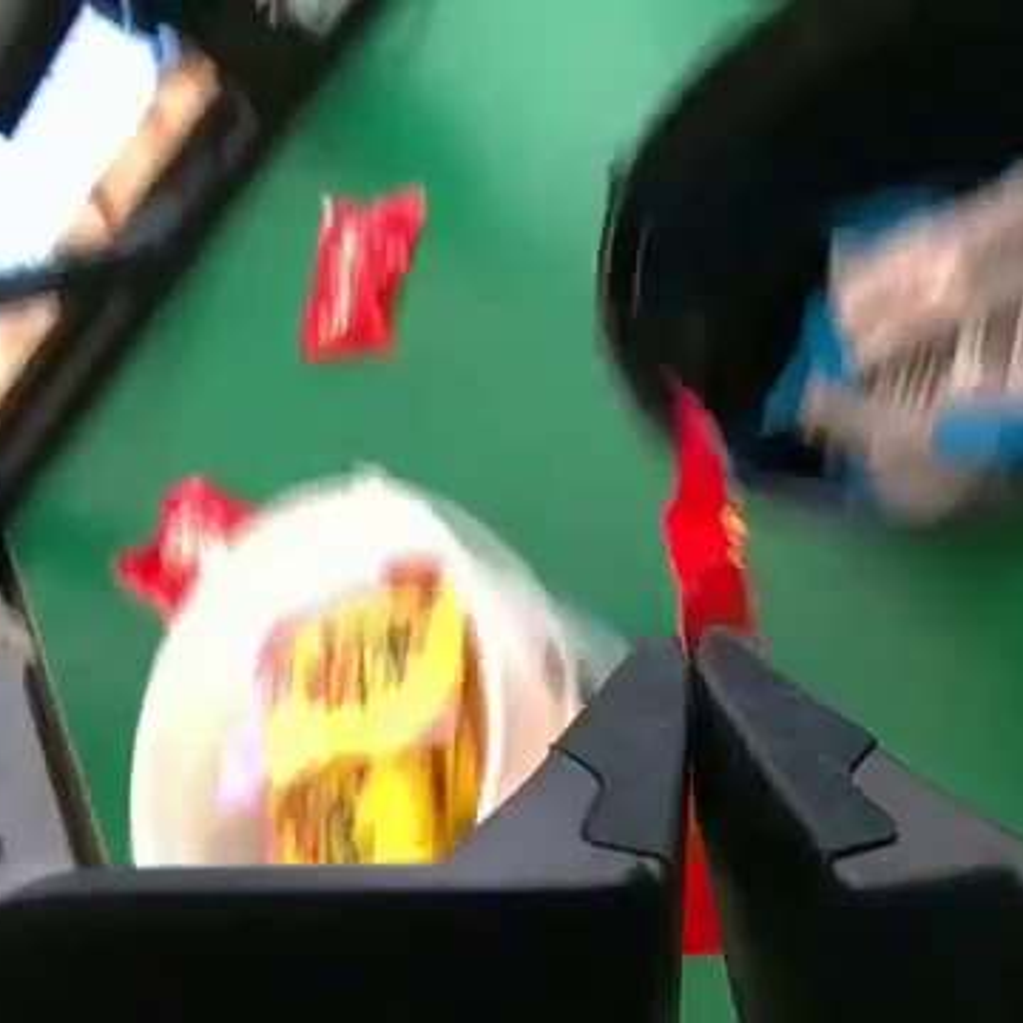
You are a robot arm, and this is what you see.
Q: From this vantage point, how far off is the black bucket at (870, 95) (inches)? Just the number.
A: 10.2
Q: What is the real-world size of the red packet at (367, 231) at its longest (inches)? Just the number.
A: 3.3
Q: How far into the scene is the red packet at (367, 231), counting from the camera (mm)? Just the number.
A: 470
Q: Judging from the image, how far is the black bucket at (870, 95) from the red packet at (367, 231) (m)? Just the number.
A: 0.290
